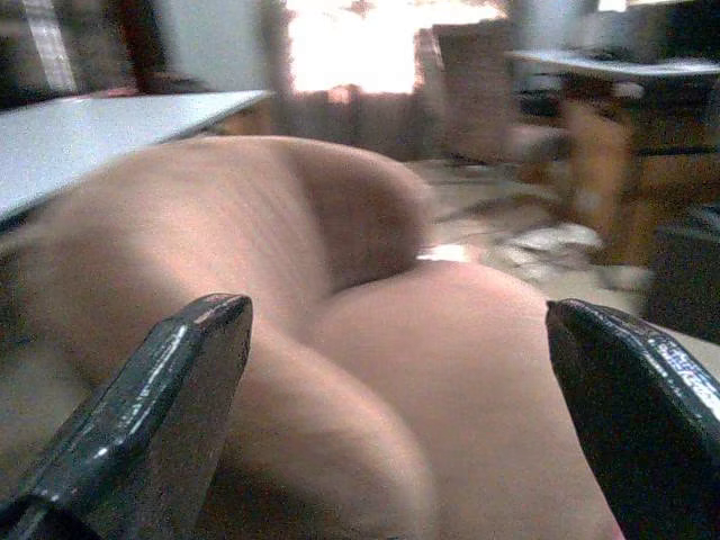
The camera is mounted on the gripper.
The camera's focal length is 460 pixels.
Prompt: checking depth order, pixel <276, 183> or pixel <315, 394> nearer the camera?
Response: pixel <315, 394>

Prompt: If you stretched a string from pixel <219, 317> straight to pixel <276, 183>, how long would it be? Roughly is fine.
Response: approx. 74 cm

Prompt: Let me know the depth of pixel <219, 317>. Roughly is fine.
Response: approx. 9 cm

Prompt: Pixel <318, 308> or pixel <282, 449>, which one's closer?
Response: pixel <282, 449>

